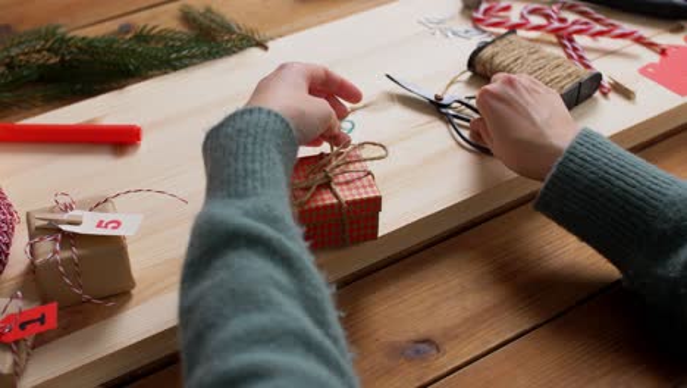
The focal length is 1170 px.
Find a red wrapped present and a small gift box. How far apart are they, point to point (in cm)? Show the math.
Red wrapped present: at (338, 196), depth ≈ 87.2 cm
Small gift box: at (87, 266), depth ≈ 83.0 cm
Offset in the image plane ≈ 18.5 cm
Depth offset = 87.2 − 83.0 = 4.2 cm
Distance = √(offset in the image plane² + depth offset²) = √(18.5² + 4.2²) = 19.0 cm
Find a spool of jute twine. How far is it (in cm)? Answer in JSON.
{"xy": [535, 66], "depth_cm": 101.4}
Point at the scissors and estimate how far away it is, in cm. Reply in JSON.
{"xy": [448, 110], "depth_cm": 101.4}
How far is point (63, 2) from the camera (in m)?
1.20
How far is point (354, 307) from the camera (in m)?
0.88
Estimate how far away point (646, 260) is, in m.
0.84
